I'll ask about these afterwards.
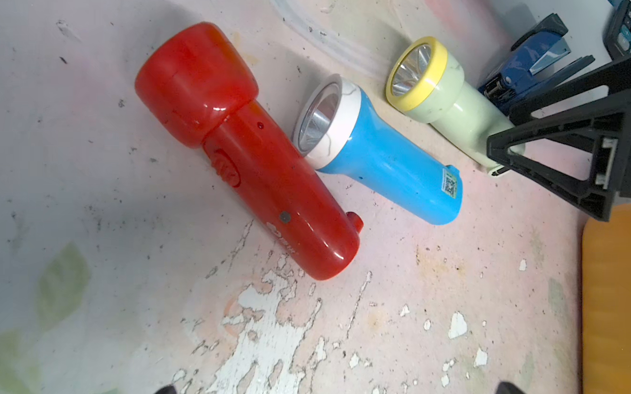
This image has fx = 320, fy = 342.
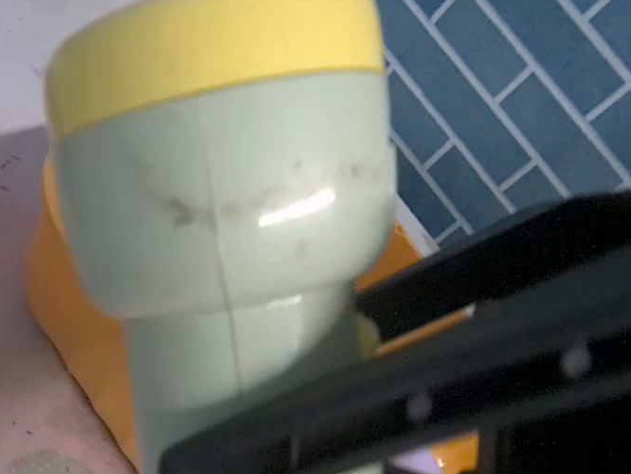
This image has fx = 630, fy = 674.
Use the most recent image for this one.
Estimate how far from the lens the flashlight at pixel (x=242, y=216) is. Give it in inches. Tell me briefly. Approximately 3.4 inches.
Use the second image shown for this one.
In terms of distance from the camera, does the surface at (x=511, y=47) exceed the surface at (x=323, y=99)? yes
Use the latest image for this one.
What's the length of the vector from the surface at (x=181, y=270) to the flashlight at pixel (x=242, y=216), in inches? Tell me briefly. Around 0.4 inches, point to point.
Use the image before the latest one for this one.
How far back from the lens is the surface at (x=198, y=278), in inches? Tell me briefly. About 6.4 inches.
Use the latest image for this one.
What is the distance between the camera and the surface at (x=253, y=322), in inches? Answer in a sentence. Its depth is about 3.5 inches.
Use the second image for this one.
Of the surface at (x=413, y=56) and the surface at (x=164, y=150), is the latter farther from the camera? no
